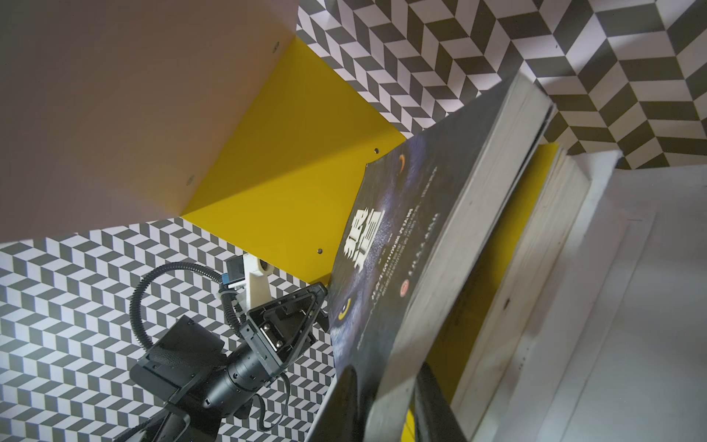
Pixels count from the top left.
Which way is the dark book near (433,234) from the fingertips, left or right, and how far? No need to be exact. 2 cm right
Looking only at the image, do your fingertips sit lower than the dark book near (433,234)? yes
